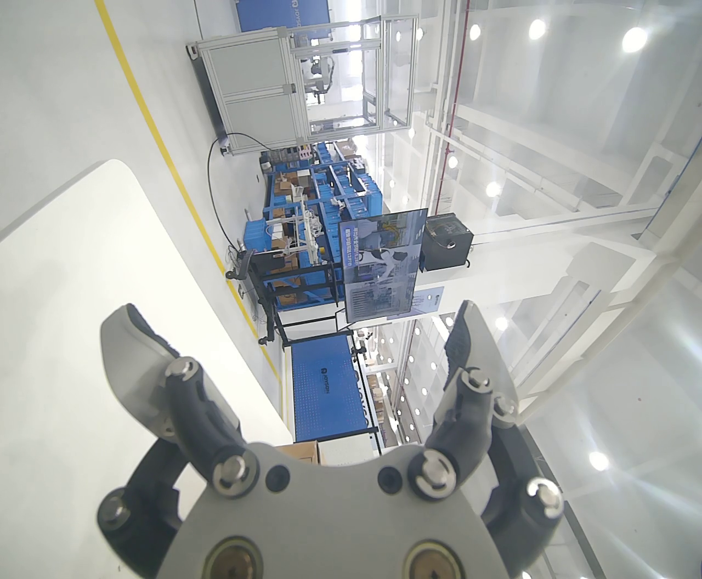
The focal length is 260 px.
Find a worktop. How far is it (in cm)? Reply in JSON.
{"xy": [81, 285], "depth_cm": 20.6}
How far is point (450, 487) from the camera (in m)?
0.05
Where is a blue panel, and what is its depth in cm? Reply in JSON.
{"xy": [329, 384], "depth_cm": 373.8}
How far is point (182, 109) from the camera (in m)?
1.85
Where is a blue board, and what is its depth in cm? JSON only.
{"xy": [282, 13], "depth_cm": 296.4}
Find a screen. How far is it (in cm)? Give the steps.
Position in the image: (380, 270)
Opposite edges: (342, 270), (418, 264)
Span in pixels = √((418 - 342)² + (270 - 264)²) = 76 px
Real span ≈ 85.9 cm
Distance from the camera = focal length · real span / span in pixels = 260 · 85.9 / 76 = 293.9 cm
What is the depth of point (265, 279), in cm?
285.5
